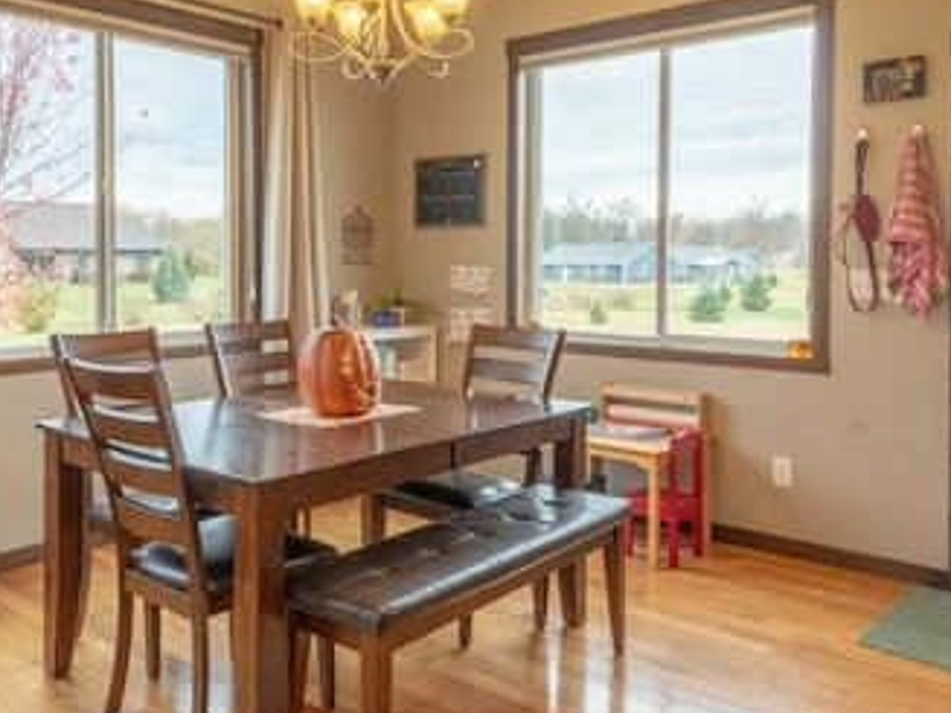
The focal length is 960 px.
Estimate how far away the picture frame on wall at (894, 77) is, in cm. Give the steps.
Edge pixels: (862, 83), (928, 75)
Real size: about 24.1 cm
Apparent size = sqrt((928 - 862)^2 + (83 - 75)^2) = 66 px
Depth = focal length * real size / apparent size = 960 * 24.1 / 66 = 350.5 cm
